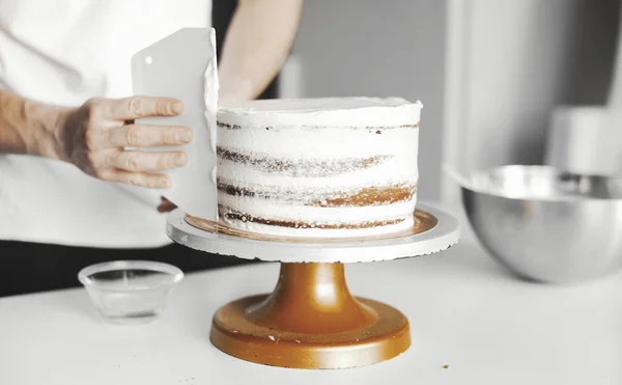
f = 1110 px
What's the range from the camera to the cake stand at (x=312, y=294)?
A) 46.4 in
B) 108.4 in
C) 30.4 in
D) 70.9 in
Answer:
A) 46.4 in
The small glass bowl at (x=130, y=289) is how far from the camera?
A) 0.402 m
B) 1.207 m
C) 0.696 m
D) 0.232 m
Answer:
B) 1.207 m
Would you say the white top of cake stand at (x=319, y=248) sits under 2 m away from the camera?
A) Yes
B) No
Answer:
A) Yes
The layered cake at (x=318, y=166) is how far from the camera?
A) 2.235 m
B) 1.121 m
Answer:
B) 1.121 m
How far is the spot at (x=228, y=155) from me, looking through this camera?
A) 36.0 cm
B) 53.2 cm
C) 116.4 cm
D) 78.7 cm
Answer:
C) 116.4 cm
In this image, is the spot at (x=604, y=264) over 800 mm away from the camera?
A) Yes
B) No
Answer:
A) Yes
